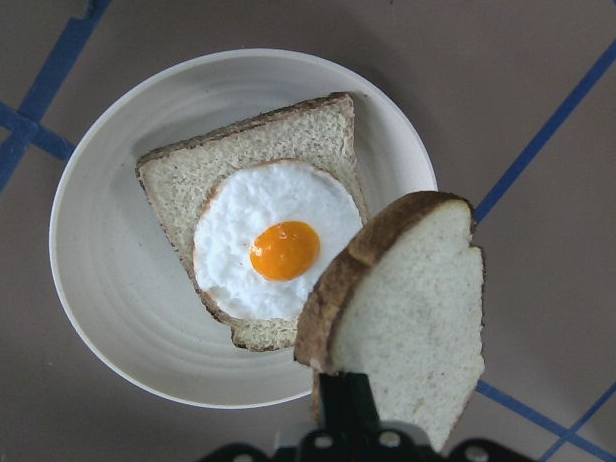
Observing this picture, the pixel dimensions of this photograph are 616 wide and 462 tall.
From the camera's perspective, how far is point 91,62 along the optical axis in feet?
0.684

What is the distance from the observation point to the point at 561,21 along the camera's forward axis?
0.847ft

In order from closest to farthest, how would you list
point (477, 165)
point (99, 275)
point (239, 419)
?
point (99, 275)
point (477, 165)
point (239, 419)

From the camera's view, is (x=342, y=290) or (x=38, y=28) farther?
(x=38, y=28)

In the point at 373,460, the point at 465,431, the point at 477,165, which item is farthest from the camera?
the point at 465,431

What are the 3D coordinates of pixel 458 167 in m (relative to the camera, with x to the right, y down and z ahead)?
(0.090, -0.038, 0.278)

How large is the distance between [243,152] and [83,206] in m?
0.077

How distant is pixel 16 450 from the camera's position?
0.278 m

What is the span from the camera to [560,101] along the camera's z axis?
27.8 centimetres

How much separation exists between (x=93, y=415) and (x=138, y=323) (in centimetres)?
7.9

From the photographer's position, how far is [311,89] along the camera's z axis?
227 mm

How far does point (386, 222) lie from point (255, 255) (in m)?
0.090

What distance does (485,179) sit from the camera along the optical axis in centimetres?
28.6

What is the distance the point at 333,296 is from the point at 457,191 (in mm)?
166

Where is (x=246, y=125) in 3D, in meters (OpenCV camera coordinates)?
(-0.029, -0.049, 0.218)

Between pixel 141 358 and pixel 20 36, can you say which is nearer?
pixel 20 36

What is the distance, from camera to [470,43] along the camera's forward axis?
0.250m

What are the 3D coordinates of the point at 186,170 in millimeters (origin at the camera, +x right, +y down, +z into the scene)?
(-57, -28, 217)

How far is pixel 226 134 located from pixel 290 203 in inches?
1.74

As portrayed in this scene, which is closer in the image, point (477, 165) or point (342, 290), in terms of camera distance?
point (342, 290)

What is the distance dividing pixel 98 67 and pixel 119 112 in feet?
0.105

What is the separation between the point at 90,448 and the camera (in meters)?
0.290

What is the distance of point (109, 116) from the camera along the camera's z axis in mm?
193
